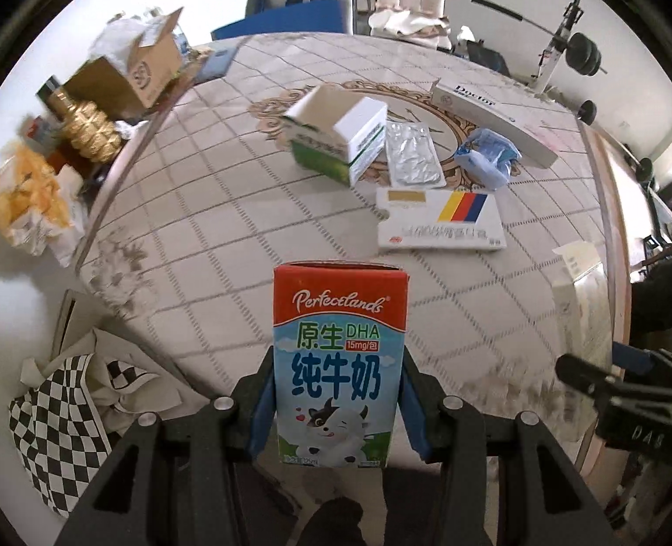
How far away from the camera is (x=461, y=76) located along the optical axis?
347mm

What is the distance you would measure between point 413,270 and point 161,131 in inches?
18.36

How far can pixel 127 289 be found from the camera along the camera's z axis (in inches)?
10.46

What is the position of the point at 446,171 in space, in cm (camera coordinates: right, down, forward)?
(13.0, -12.0, 28.2)

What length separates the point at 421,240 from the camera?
25.7 centimetres

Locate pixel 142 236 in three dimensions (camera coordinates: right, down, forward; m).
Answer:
(-0.257, -0.051, 0.287)

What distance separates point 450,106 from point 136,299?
0.491 metres

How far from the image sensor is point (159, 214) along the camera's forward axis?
0.964 ft

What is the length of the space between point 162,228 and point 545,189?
50.4 centimetres

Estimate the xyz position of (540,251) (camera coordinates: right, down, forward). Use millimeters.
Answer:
(238, -27, 246)

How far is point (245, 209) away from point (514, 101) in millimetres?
486

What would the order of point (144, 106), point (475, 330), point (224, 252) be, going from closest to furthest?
point (475, 330)
point (224, 252)
point (144, 106)

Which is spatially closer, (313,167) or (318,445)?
(318,445)

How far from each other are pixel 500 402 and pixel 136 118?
701mm

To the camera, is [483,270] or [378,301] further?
[483,270]

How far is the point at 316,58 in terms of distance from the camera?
0.378 meters

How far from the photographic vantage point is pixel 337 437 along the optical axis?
9.0 cm

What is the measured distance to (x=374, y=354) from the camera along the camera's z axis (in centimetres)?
8.9

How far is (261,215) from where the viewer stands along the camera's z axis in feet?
0.913

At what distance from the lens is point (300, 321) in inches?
3.53

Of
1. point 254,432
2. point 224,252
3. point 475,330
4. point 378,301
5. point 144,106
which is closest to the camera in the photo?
point 254,432

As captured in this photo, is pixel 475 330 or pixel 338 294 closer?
pixel 338 294

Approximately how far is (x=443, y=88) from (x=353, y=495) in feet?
3.742
